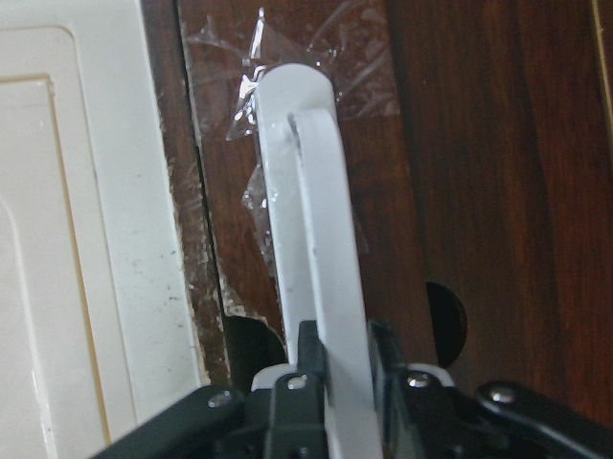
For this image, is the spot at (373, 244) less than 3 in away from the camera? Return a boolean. False
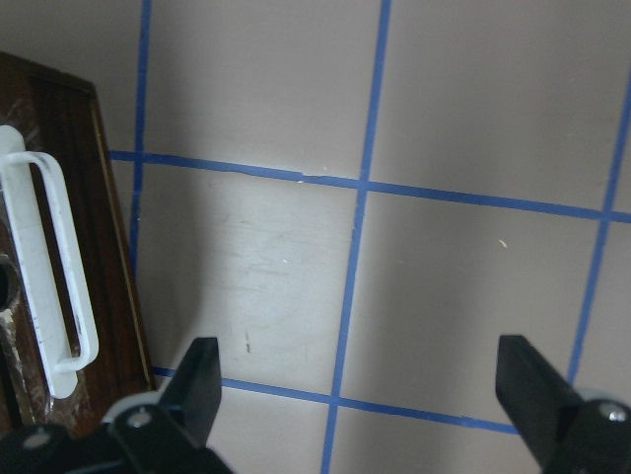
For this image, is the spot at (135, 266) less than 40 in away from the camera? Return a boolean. True
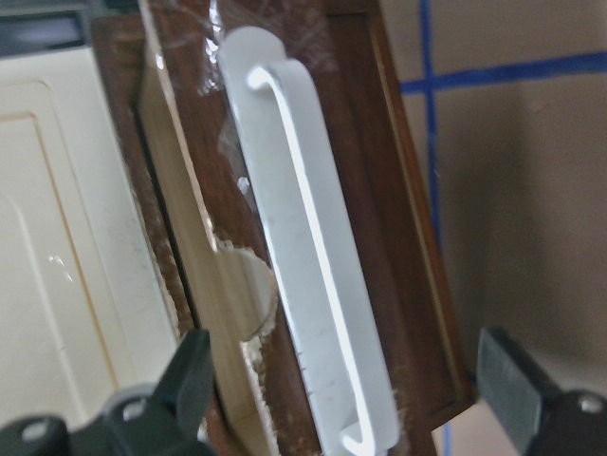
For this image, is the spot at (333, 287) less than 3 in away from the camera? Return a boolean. False
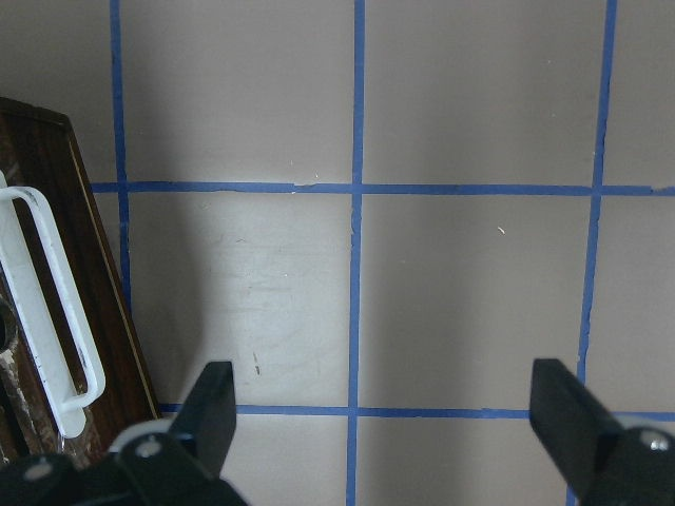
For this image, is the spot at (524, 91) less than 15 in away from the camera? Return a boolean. False
